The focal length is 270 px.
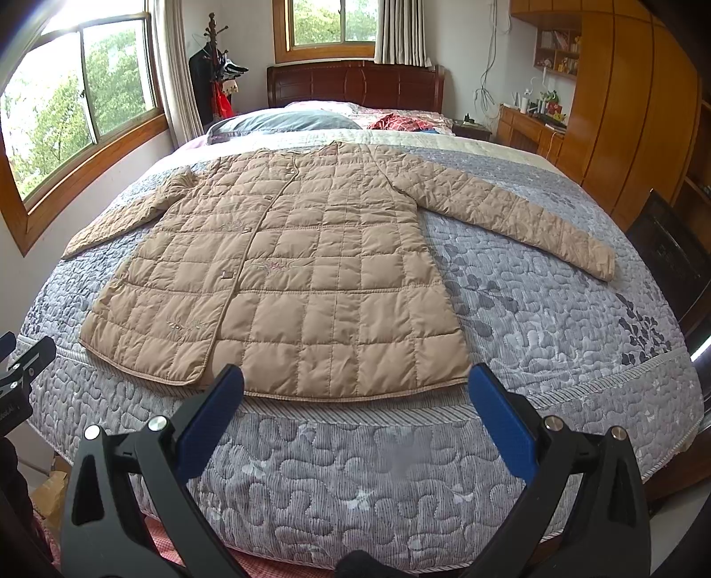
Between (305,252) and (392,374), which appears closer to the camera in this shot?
(392,374)

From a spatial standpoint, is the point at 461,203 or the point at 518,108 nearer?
the point at 461,203

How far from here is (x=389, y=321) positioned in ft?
0.884

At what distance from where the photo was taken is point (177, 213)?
1.407 feet

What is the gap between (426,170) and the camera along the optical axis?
49.5 cm

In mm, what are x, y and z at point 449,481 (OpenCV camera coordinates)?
(81, 163, 182)

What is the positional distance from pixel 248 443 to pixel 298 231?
27.6 cm

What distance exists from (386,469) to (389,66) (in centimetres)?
309.8

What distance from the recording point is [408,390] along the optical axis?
227 millimetres

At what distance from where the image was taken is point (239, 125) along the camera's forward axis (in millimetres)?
1022

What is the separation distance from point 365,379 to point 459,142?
825 mm

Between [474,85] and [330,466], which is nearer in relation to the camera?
[330,466]

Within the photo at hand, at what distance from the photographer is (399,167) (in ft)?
1.635

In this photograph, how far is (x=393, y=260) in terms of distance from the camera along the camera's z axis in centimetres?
32.4

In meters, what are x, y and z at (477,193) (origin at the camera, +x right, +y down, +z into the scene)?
(0.231, -0.185, 0.451)

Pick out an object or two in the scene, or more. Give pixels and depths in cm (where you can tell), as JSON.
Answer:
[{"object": "red patterned cloth", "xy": [400, 121], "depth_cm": 155.3}, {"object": "wooden wardrobe", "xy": [623, 98]}, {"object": "grey-blue pillow", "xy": [284, 121], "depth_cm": 101.8}, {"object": "cluttered desk", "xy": [529, 122], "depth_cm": 182.3}]

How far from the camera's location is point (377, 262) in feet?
1.060

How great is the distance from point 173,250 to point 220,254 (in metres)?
0.099
